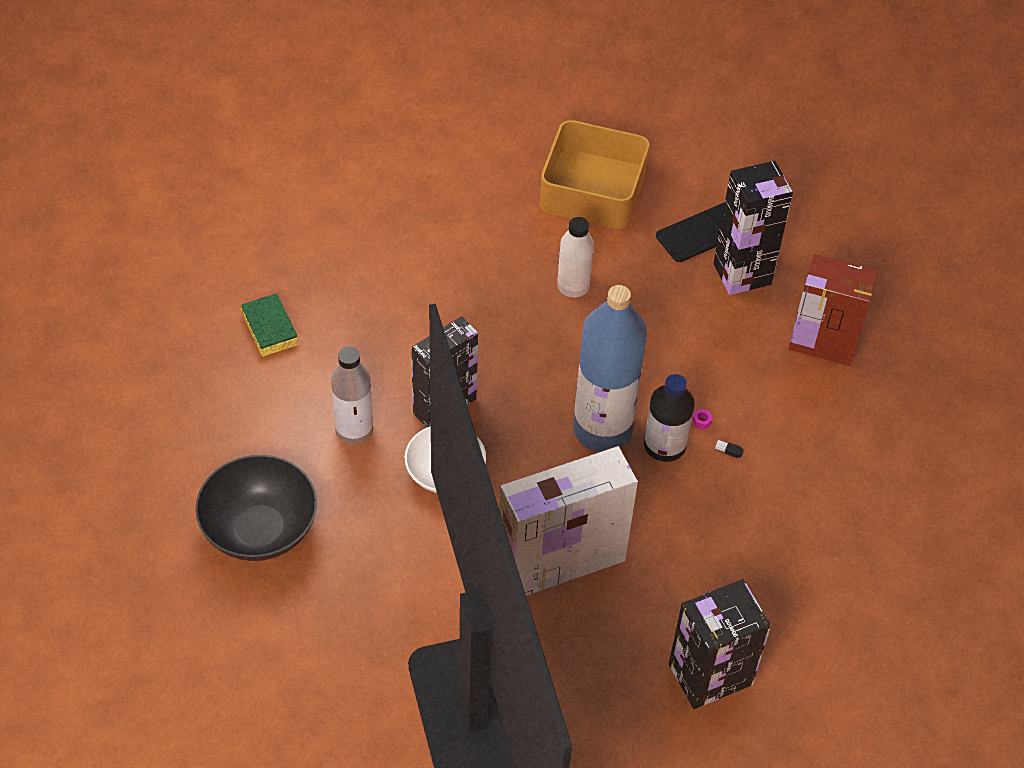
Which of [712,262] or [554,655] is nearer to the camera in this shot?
[554,655]

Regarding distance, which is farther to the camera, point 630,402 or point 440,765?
point 630,402

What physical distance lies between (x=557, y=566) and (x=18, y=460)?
79.5 cm

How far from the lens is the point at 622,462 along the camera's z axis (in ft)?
7.634

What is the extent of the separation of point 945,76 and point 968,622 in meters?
1.079

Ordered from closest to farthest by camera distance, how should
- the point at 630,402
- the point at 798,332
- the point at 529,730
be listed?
1. the point at 529,730
2. the point at 630,402
3. the point at 798,332

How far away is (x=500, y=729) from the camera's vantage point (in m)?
2.307

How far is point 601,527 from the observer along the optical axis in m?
2.370

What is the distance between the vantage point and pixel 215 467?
2547 mm

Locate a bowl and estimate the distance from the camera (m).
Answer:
(256,507), 2.504 m

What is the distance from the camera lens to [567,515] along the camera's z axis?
230.7 centimetres

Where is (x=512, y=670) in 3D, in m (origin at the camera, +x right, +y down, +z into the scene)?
(0.001, 0.324, 2.003)

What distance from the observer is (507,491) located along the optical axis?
2295 millimetres

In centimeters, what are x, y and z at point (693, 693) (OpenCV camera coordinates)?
(23.8, 40.6, 232.1)

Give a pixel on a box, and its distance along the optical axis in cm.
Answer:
[569, 519], 231.7 cm

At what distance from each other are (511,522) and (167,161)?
0.984 m

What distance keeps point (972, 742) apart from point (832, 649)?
0.217 meters

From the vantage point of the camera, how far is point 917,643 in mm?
2412

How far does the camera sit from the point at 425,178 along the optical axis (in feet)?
9.493
